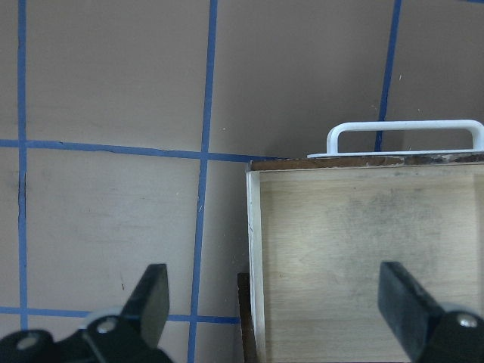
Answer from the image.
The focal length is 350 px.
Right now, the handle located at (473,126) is 30.7 centimeters from the gripper tips.
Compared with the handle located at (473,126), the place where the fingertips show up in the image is lower.
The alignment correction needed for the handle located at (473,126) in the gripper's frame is 21.1 centimeters right and 5.1 centimeters up.
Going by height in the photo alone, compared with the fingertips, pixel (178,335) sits lower.
